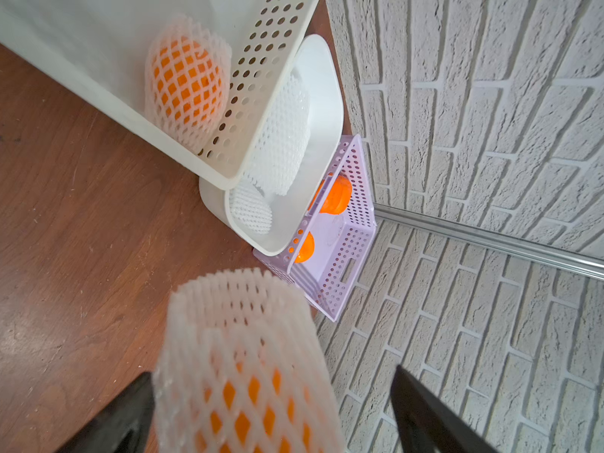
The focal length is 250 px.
The lateral correction needed for the white perforated rectangular basket near (85, 40) is to the left.
In my own camera frame, to point at the white perforated rectangular basket near (85, 40) I have to go up.
As far as I can tell, the white perforated rectangular basket near (85, 40) is 190mm from the camera.
